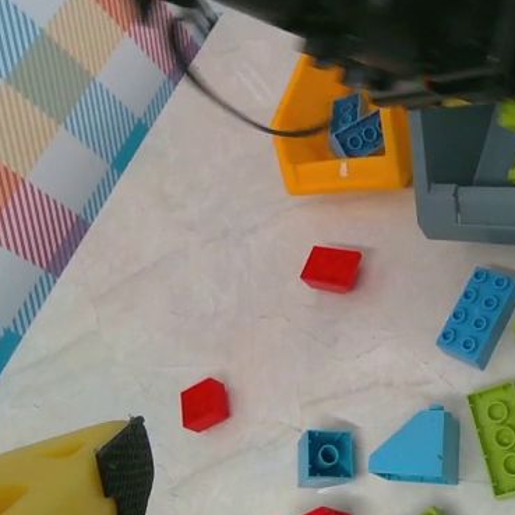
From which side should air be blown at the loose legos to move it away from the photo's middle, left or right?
left

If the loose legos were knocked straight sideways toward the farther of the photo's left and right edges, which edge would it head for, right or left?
left

